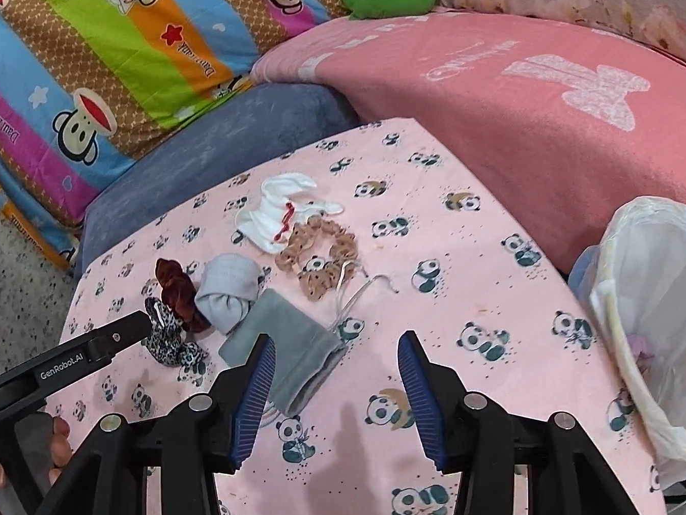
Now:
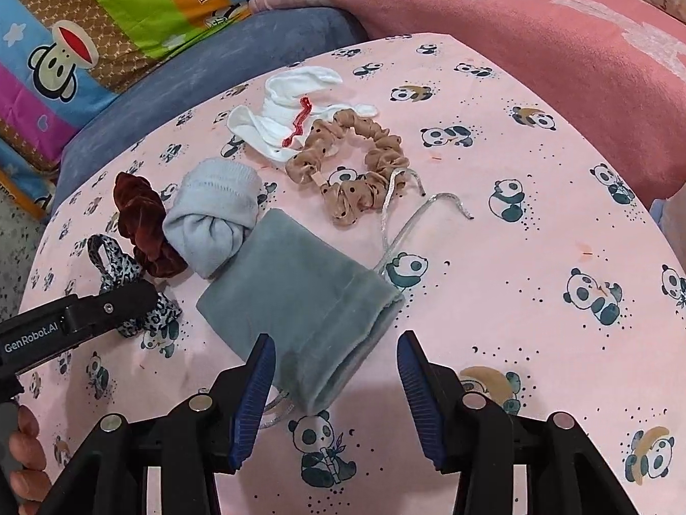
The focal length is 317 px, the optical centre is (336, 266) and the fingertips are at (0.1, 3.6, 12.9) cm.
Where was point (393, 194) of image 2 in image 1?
[344, 278]
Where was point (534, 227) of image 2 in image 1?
[442, 295]
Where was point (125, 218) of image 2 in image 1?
[167, 293]
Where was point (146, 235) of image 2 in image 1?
[183, 305]
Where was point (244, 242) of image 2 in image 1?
[249, 311]
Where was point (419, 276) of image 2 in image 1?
[358, 333]
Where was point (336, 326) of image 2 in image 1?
[304, 364]
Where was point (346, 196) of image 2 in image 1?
[313, 281]
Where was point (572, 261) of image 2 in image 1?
[469, 317]
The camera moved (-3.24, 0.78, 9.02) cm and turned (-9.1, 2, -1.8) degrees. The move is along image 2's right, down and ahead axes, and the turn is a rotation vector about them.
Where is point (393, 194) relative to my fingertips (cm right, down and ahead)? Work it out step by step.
In image 1: (344, 278)
Lens distortion: small
Corrected for the turn = (344, 278) rotated by (9.1, -2, 1.8) degrees = (333, 228)
Disparity in x = 333 - 393 = -60 px
Pixels from centre = 333 - 336 = -3 px
Depth = (focal length · move right - pixels from centre · move ahead) / disparity = (317 · (-3.24) - (-3) · 9.02) / (-60) = (-1027.08 - (-27.06)) / (-60) = -1000.02 / (-60) = 16.7 cm
Right of the camera = (x - centre x) · depth / focal length = (393 - 336) · 16.7 / 317 = 3.0 cm
Down from the camera = (y - centre y) · depth / focal length = (194 - 266) · 16.7 / 317 = -3.8 cm
Offset = (right, down, depth) - fingertips = (3.0, -3.8, 16.7) - (0.1, 3.6, 12.9) = (2.9, -7.4, 3.8) cm
If I closed now, would that point be between the fingertips? no
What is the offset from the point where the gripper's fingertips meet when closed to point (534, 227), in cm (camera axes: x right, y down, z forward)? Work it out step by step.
In image 1: (442, 295)
Lens distortion: too large to triangulate
Depth by eye ≈ 14.2 cm
Right of the camera ≈ 10.4 cm
Down from the camera ≈ -2.1 cm
Offset = (right, down, depth) - fingertips = (10.4, -2.1, 14.2) - (0.1, 3.6, 12.9) = (10.3, -5.7, 1.3) cm
If I closed now, would that point be between the fingertips? no
